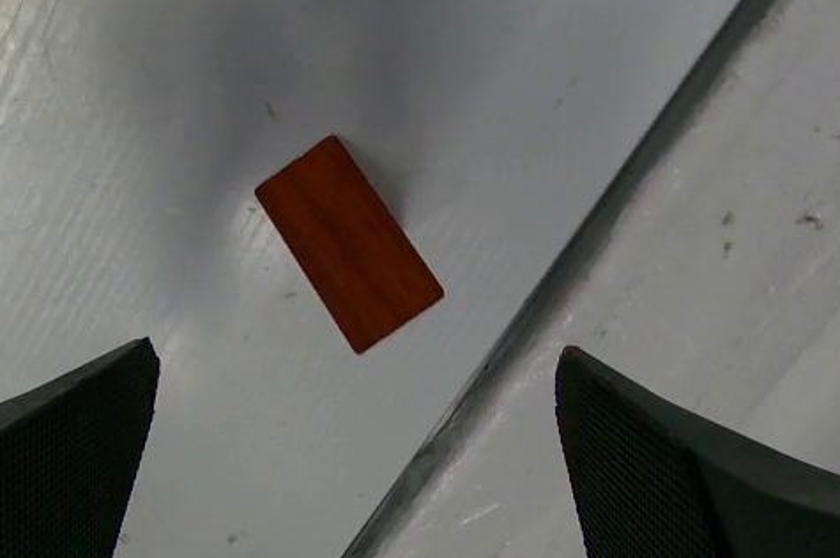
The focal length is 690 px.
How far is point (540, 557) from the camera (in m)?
0.30
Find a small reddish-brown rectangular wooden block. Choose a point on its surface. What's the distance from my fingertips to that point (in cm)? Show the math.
Where the fingertips would meet: pixel (351, 351), depth ≈ 14.9 cm
Small reddish-brown rectangular wooden block: pixel (349, 242), depth ≈ 19.1 cm
Ahead = object depth - fingertip depth = 19.1 - 14.9 = 4.2 cm
Right of the fingertips ≈ -0.2 cm
Down from the fingertips ≈ -2.5 cm
Straight-line distance = √(ahead² + right² + down²) = √(4.2² + (-0.2)² + (-2.5)²) = 4.9 cm
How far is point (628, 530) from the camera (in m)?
0.10
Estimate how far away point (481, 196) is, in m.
0.22
